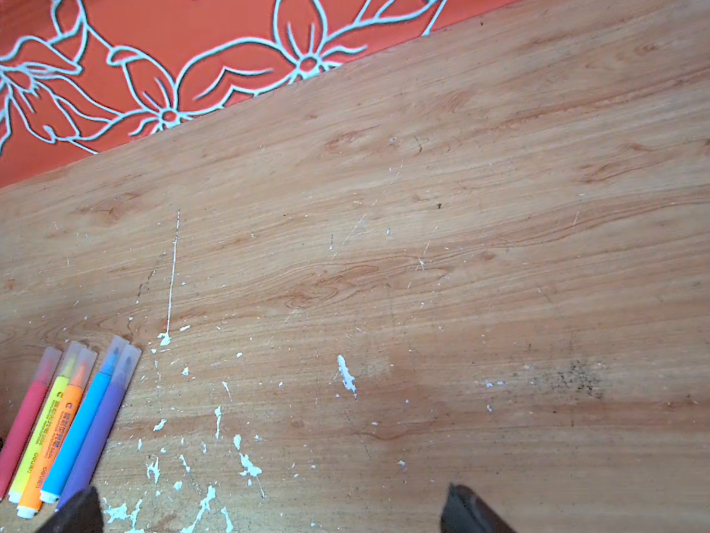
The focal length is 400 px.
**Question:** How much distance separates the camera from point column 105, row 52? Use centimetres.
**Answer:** 52.1 cm

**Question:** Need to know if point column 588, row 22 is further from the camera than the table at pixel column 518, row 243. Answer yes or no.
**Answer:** yes

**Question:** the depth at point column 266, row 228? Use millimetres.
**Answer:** 397 mm

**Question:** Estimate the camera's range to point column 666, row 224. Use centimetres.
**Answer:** 31.4 cm

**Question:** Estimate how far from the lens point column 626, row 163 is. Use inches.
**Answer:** 13.9 in

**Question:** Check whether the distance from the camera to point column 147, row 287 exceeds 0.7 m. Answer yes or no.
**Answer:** no

